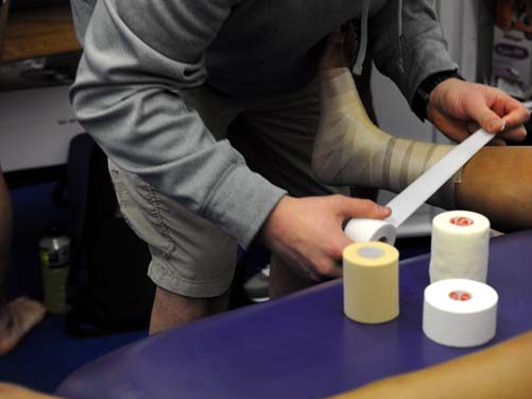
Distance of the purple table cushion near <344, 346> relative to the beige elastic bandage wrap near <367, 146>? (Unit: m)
About 0.44 meters.

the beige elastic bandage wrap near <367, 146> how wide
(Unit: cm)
About 10 centimeters.

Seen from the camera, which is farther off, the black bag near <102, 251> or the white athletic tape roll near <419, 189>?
The black bag.

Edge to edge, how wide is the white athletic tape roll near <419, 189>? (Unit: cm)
About 3 centimeters.

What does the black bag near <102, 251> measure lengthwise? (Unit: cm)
About 39 centimeters.

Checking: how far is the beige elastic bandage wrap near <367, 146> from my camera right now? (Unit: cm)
About 207 centimeters.

